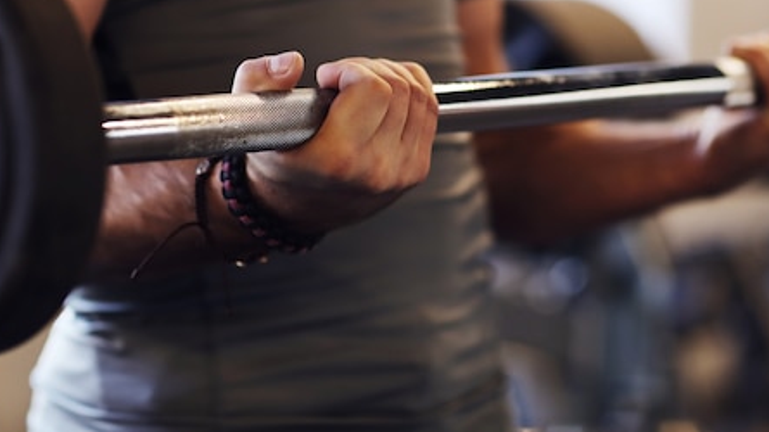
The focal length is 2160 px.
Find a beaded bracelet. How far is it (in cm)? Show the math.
Pixel: (258, 213)
Edges: (220, 165), (294, 253)
Span in the image = √((294 - 220)² + (253 - 165)²) = 115 px
Physical span ≈ 6.5 cm
Depth = focal length · physical span / span in the image = 2160 · 6.5 / 115 = 122.1 cm
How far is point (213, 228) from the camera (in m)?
1.243
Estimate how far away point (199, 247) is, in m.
1.263
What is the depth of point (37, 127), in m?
1.034
